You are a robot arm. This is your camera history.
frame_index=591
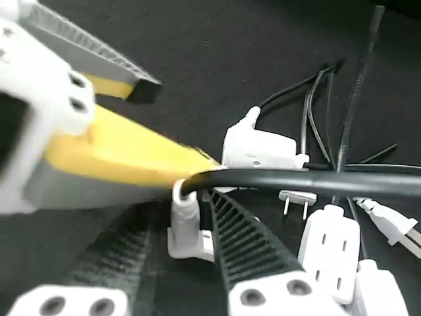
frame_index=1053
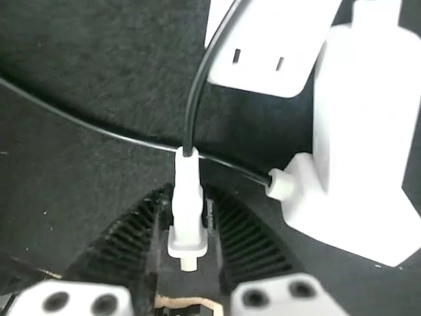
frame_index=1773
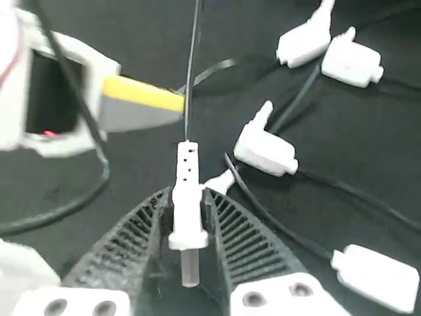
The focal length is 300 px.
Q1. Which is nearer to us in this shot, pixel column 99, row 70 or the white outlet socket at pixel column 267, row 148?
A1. pixel column 99, row 70

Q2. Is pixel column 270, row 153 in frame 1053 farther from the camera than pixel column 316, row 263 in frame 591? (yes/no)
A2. no

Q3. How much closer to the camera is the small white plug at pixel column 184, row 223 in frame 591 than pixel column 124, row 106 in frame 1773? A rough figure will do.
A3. 3 centimeters

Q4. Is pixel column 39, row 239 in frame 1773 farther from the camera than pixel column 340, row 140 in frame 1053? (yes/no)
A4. yes

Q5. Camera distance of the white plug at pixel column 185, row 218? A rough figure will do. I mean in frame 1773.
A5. about 12 centimeters

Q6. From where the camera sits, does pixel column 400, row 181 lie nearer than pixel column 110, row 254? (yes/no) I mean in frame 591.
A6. yes

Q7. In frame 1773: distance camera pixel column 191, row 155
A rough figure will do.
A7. about 14 centimeters

